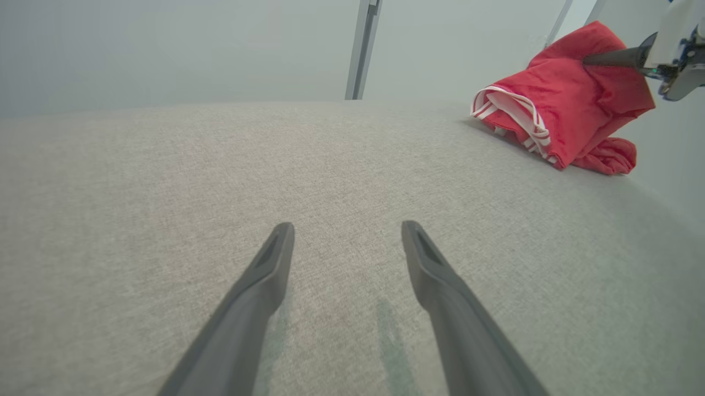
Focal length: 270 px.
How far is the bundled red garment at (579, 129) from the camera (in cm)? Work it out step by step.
True span ≈ 18.9 cm
Edge pixels: (534, 57), (608, 174)
Span in pixels = sqrt((608 - 534)^2 + (174 - 57)^2) = 138 px
Distance = focal length * true span / span in pixels = 270 * 18.9 / 138 = 37.0 cm
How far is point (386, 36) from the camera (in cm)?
69.2
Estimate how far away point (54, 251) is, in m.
0.117
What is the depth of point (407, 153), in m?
0.260
